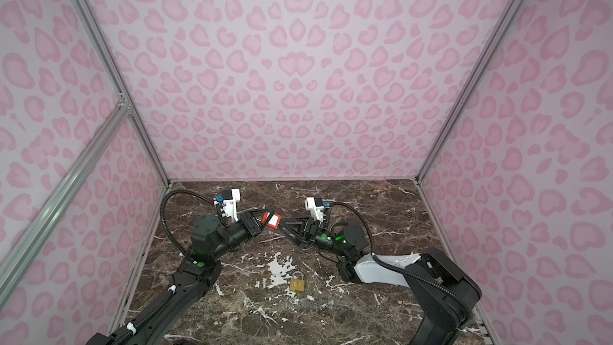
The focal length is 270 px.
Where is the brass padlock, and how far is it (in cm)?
(299, 285), 89.6 cm
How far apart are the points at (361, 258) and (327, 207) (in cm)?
17.0
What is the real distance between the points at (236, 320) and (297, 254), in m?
0.31
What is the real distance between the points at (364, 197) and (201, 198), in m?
0.74
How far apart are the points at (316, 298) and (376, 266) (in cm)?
33.1
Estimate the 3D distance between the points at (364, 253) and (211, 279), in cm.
40.0
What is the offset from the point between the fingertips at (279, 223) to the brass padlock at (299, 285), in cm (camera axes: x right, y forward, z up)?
6.7, 14.9, -22.0
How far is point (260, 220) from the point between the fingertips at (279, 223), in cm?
6.2
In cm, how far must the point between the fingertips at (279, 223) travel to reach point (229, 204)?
14.9
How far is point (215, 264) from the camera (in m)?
0.62
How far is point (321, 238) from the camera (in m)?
0.72
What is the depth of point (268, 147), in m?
1.14
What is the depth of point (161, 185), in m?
1.25
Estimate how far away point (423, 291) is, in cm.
48.8
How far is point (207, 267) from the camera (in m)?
0.60
